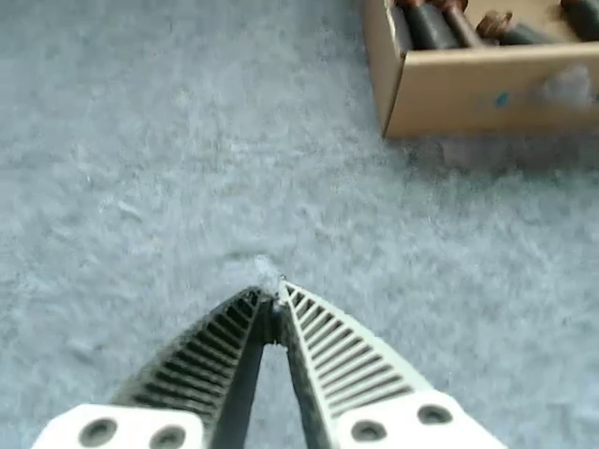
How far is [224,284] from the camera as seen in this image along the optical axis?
17.3 centimetres

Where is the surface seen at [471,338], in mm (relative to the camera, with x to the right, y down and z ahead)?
(65, 43, 161)

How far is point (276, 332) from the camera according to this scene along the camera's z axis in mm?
122

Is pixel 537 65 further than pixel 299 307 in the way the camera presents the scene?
Yes

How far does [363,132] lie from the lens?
0.204 meters

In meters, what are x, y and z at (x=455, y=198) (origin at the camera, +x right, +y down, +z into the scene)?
(0.069, -0.011, 0.186)

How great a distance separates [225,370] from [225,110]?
0.497 feet

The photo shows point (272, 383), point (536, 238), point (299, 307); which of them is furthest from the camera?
point (536, 238)

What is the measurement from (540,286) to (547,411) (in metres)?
0.046

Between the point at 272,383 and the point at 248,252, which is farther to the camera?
the point at 248,252

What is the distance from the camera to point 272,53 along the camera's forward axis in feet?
0.755

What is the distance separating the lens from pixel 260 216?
0.186 metres

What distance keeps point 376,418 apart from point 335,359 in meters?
0.022

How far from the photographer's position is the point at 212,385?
0.289ft

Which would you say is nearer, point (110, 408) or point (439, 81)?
point (110, 408)

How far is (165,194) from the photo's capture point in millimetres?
193

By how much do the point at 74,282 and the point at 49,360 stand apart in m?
0.031

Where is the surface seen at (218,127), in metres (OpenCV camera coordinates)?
(-0.040, -0.048, 0.209)

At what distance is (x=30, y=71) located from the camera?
23.1cm

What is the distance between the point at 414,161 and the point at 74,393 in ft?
0.555

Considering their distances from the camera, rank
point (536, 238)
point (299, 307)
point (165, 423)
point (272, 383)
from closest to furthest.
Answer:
point (165, 423) → point (299, 307) → point (272, 383) → point (536, 238)

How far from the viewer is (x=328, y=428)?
7.7cm

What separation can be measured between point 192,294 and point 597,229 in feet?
0.561
